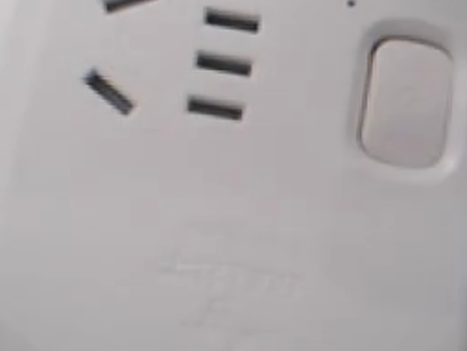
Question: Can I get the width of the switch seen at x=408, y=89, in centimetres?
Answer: 1.0

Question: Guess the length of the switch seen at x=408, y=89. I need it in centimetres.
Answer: 1.6

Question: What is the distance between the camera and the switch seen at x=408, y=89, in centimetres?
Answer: 11.4

